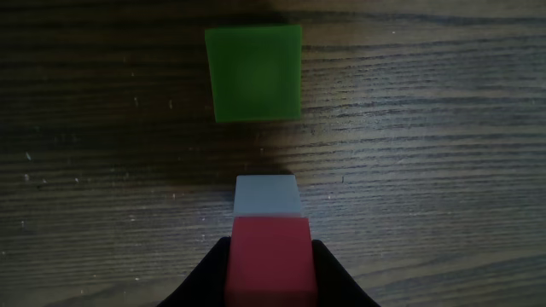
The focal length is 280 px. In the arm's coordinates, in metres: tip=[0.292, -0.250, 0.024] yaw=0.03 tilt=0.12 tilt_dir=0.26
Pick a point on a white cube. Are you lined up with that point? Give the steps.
White cube: at (268, 194)
Going straight down, the gripper lands at: (263, 198)
Gap right in the picture ≈ 0.001 m
Gap up in the picture ≈ 0.012 m
Picture right, in the arm's axes = (cos(yaw), sin(yaw)) = (cos(0.03), sin(0.03)) = (1.000, 0.030)
Picture up, in the arm's axes = (-sin(yaw), cos(yaw)) = (-0.030, 1.000)
Move = gap right · picture right + gap up · picture up = 0.001 · (1.000, 0.030) + 0.012 · (-0.030, 1.000) = (0.001, 0.012) m
New position = tip + move = (0.292, -0.250) + (0.001, 0.012) = (0.293, -0.238) m
Length of the move = √(0.001² + 0.012²) = 0.012 m
Lined up (within 0.02 m)? 0.012 < 0.02, so yes
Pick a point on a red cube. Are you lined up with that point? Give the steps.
Red cube: at (270, 246)
Going straight down, the gripper lands at: (263, 198)
Gap right in the picture ≈ 0.000 m
Gap up in the picture ≈ 0.012 m, after correcting for the viewing angle (in raw pixels, the point is below the landing spot)
Picture right, in the arm's axes = (cos(yaw), sin(yaw)) = (cos(0.03), sin(0.03)) = (1.000, 0.030)
Picture up, in the arm's axes = (-sin(yaw), cos(yaw)) = (-0.030, 1.000)
Move = gap right · picture right + gap up · picture up = 0.000 · (1.000, 0.030) + 0.012 · (-0.030, 1.000) = (0.000, 0.012) m
New position = tip + move = (0.292, -0.250) + (0.000, 0.012) = (0.292, -0.238) m
Length of the move = √(0.000² + 0.012²) = 0.012 m
Lined up (within 0.02 m)? 0.012 < 0.02, so yes
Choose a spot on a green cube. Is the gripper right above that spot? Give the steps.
Green cube: at (255, 73)
Going straight down, the gripper lands at: (263, 198)
Gap right in the picture ≈ -0.002 m
Gap up in the picture ≈ 0.060 m
Picture right, in the arm's axes = (cos(yaw), sin(yaw)) = (cos(0.03), sin(0.03)) = (1.000, 0.030)
Picture up, in the arm's axes = (-sin(yaw), cos(yaw)) = (-0.030, 1.000)
Move = gap right · picture right + gap up · picture up = -0.002 · (1.000, 0.030) + 0.060 · (-0.030, 1.000) = (-0.004, 0.060) m
New position = tip + move = (0.292, -0.250) + (-0.004, 0.060) = (0.288, -0.190) m
Length of the move = √((-0.004)² + 0.060²) = 0.060 m
Lined up (within 0.02 m)? 0.060 ≥ 0.02, so no
